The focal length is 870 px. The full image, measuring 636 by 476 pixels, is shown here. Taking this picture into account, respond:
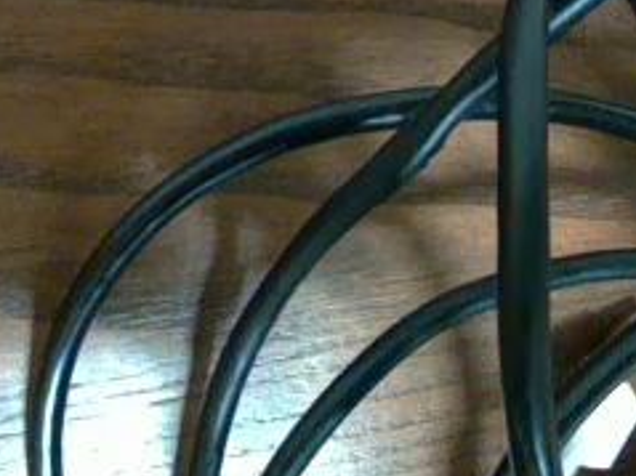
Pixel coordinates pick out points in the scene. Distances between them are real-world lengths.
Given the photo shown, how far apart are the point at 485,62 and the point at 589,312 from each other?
0.050 metres

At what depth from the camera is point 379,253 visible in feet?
0.434

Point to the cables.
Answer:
(525,245)

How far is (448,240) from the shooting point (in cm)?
13.5

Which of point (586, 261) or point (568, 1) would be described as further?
point (586, 261)

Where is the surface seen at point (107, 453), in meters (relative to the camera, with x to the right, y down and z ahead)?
(-0.031, 0.032, 0.126)

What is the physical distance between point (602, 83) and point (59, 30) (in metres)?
0.081

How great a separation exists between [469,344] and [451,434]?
0.016 meters

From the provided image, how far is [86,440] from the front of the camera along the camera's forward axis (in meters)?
0.125

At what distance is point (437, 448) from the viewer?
142 mm

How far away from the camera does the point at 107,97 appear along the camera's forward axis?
117 millimetres

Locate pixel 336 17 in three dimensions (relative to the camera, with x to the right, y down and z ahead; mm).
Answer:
(3, -30, 123)

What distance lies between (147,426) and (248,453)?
0.016 metres

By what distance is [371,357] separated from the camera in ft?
0.426

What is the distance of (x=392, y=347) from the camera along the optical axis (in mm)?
130

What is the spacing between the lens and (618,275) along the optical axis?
5.36 inches
